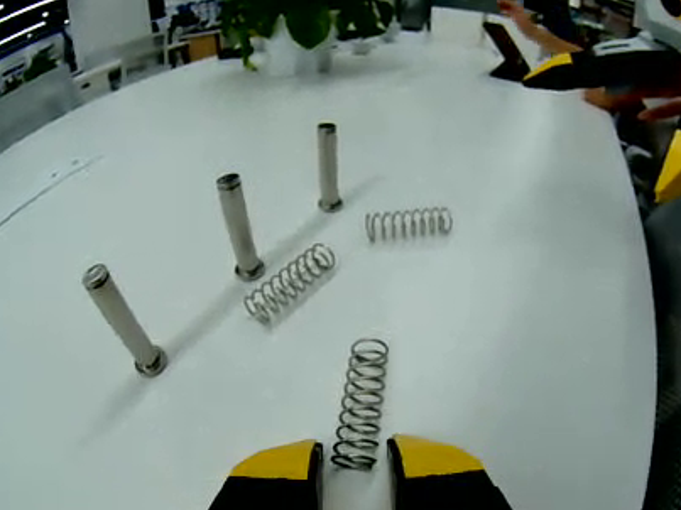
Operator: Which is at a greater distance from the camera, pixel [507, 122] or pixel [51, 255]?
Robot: pixel [507, 122]
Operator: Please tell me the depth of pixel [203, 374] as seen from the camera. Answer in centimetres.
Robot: 14.7
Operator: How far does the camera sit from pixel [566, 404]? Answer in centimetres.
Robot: 12.4
